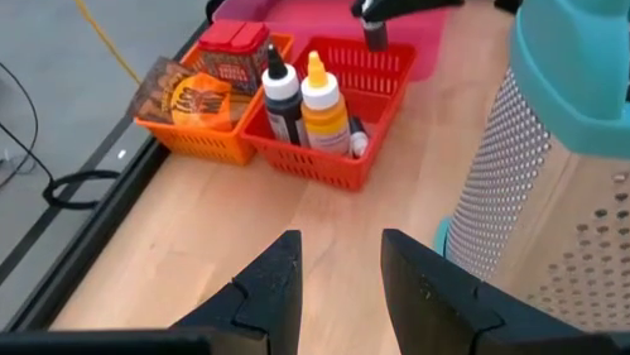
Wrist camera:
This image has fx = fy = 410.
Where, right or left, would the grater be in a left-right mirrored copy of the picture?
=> left
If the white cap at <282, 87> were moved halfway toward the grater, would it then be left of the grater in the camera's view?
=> yes
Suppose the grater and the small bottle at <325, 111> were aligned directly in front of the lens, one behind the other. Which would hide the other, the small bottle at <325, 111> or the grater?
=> the grater
